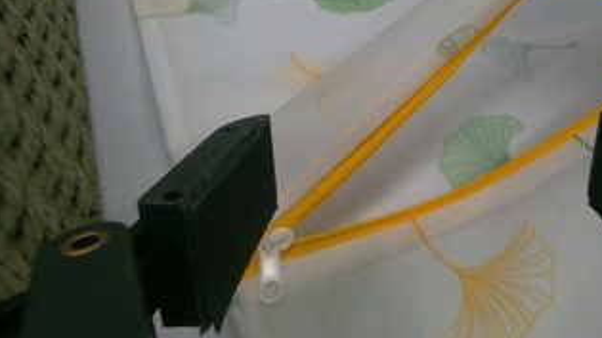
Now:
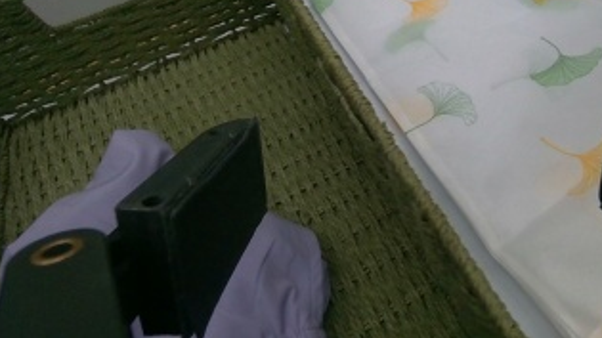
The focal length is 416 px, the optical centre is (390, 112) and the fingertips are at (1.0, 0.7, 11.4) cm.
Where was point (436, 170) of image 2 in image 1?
[150, 55]
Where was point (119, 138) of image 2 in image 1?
out of view
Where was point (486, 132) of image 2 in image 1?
[237, 34]
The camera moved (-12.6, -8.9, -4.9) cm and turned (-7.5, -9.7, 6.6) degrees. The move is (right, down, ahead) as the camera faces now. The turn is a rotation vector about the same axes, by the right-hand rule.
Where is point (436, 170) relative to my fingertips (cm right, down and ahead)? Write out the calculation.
Same point in image 1: (150, 55)
Lens distortion: small
Corrected for the turn = (150, 55) rotated by (7.5, 9.7, -6.6) degrees = (225, 28)
Shift in x = 225 − 436 = -211 px
Pixels from centre = 225 − 390 = -165 px
Depth = (focal length × move right − pixels from centre × move ahead) / shift = (416 × (-12.6) − (-165) × (-4.9)) / (-211) = (-5241.6 − 808.5) / (-211) = -6050.1 / (-211) = 28.7 cm
Right of the camera = (x − centre x) × depth / focal length = (436 − 390) × 28.7 / 416 = 3.2 cm
Down from the camera = (y − centre y) × depth / focal length = (170 − 112) × 28.7 / 416 = 4.0 cm
Offset = (right, down, depth) − fingertips = (3.2, 4.0, 28.7) − (1.0, 0.7, 11.4) = (2.2, 3.3, 17.3) cm
Would the fingertips close on that exact spot? no
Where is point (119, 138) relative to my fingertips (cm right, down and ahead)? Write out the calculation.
Same point in image 1: out of view, so can't triangulate
Depth by eye ≈ 24.3 cm
Right of the camera ≈ -16.0 cm
Down from the camera ≈ 1.5 cm
Offset = (right, down, depth) − fingertips = (-16.0, 1.5, 24.3) − (1.0, 0.7, 11.4) = (-17.0, 0.8, 12.9) cm
Would the fingertips close on that exact spot? no
